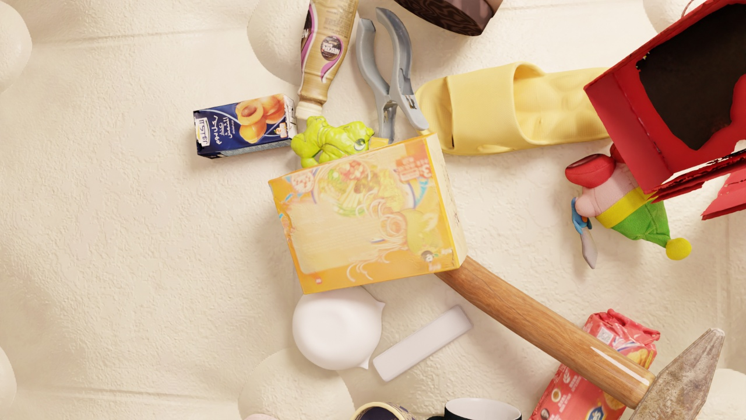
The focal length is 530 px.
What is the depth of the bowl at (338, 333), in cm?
65.7
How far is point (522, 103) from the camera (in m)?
0.575
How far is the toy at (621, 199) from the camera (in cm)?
58.2
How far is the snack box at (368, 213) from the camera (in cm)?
62.0
